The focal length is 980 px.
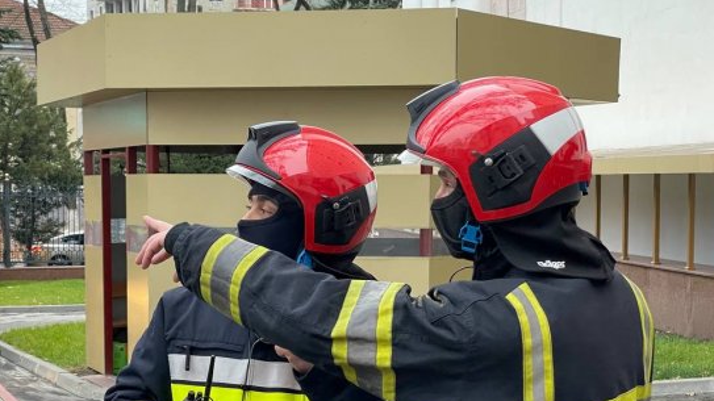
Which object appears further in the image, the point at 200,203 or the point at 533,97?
the point at 200,203

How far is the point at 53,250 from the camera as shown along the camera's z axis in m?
26.0

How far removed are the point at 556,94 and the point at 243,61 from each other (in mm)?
6372

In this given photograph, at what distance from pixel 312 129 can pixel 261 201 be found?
313 mm

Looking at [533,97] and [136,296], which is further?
[136,296]

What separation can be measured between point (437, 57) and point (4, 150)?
77.2 feet

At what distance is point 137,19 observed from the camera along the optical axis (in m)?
8.19

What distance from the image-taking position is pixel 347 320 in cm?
181

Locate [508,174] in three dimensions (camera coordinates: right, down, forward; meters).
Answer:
(0.30, -0.05, 1.98)

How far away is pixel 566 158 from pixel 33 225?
25.2m

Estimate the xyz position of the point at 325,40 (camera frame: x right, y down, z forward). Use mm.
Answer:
(-267, -1356, 8226)

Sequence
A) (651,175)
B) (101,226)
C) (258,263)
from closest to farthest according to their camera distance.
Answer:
1. (258,263)
2. (101,226)
3. (651,175)

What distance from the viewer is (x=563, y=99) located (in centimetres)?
213

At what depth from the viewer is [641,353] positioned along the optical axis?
2.06 metres

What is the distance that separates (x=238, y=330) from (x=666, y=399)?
8094 millimetres

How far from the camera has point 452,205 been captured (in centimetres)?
210

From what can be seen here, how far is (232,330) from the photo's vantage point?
2.58m

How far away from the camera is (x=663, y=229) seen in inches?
665

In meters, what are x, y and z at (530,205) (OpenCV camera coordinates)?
(0.35, 0.01, 1.98)

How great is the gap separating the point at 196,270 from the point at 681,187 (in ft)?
50.5

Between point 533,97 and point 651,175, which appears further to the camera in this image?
point 651,175

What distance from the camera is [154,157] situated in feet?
29.6

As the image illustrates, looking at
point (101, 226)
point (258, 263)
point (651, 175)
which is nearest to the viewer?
point (258, 263)
